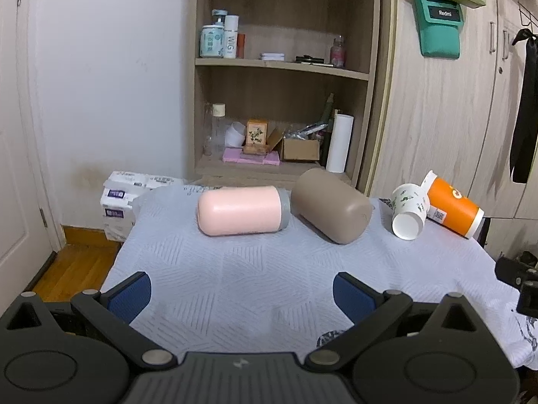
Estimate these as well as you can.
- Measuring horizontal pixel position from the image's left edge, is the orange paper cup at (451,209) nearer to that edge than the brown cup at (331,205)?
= no
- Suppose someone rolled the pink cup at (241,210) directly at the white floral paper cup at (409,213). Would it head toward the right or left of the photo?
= right
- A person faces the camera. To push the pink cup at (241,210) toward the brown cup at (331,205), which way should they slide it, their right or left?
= left
